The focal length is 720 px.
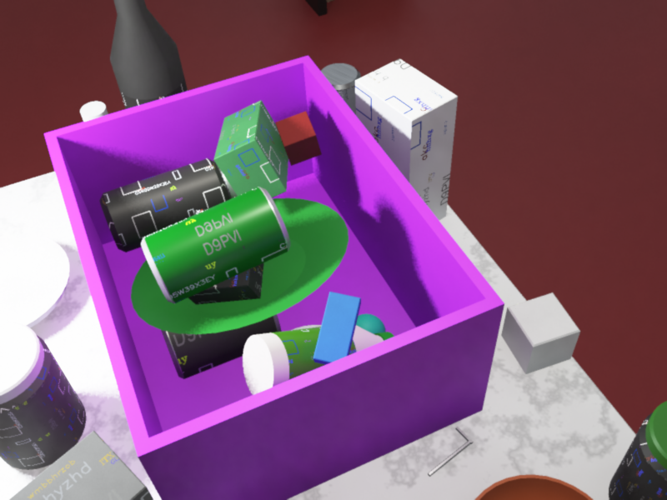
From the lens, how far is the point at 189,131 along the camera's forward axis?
2.663ft

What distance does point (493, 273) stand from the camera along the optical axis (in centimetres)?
81.4

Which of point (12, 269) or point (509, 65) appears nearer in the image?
point (12, 269)

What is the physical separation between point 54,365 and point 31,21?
2.124 metres

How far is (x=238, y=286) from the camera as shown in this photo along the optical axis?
25.91 inches

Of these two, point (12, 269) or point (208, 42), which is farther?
point (208, 42)

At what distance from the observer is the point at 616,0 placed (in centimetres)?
232.7

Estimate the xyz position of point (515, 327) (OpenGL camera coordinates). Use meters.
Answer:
(0.181, -0.077, -0.714)

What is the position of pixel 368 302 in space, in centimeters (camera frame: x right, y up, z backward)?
(3.8, -5.8, -79.1)

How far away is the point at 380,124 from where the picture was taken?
2.538 feet

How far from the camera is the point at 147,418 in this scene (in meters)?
0.569

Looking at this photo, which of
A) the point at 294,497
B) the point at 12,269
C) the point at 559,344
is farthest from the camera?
the point at 12,269

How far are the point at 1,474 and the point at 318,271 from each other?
35.6 centimetres

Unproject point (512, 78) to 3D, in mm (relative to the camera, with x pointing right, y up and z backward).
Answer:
(515, 493, -2070)

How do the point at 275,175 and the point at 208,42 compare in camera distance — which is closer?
the point at 275,175

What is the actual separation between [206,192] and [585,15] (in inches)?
75.34

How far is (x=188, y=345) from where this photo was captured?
0.689m

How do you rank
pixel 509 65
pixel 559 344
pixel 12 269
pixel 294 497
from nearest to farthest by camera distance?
pixel 294 497
pixel 559 344
pixel 12 269
pixel 509 65

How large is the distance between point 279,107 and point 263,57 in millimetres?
1433

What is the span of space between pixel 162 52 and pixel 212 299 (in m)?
0.294

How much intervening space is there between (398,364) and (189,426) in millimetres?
167

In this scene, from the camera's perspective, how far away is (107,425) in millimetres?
709

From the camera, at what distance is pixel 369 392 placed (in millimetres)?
580
